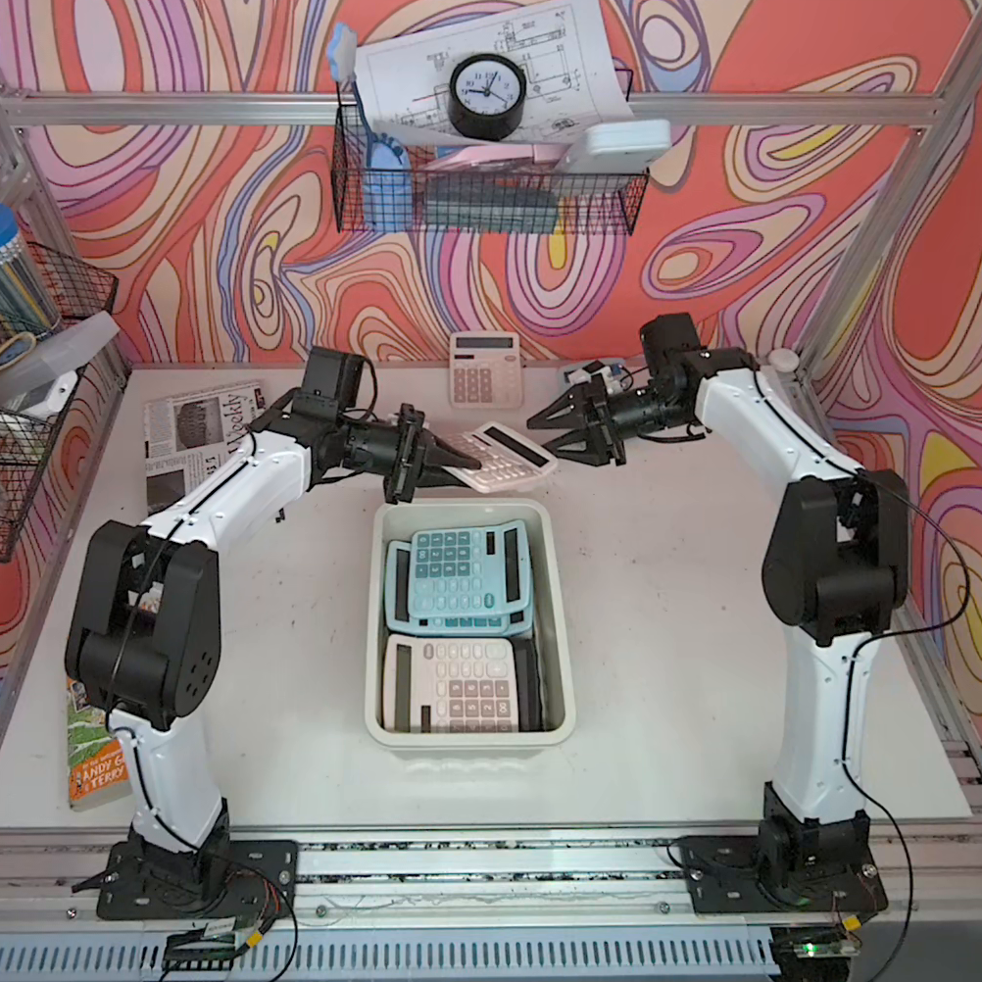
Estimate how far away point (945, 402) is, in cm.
92.9
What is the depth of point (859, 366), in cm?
112.1
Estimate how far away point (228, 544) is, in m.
0.554
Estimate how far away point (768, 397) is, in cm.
68.3
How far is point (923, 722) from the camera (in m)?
0.860
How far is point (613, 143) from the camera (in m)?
0.720
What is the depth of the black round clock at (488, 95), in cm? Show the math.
Actual span ≈ 8.6 cm
Edge pixels: (449, 95), (526, 95)
Span in pixels = 526 − 449 = 77 px
Focal length ≈ 720 px
Depth = focal length × actual span ÷ span in pixels = 720 × 8.6 ÷ 77 = 80.4 cm
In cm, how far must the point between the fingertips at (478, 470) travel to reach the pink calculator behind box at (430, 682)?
24.1
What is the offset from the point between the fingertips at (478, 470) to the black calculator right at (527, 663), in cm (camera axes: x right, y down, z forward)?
5.5, 21.9, 0.0
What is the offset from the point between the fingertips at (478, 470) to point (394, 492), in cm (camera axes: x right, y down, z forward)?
-9.3, 2.1, -3.9
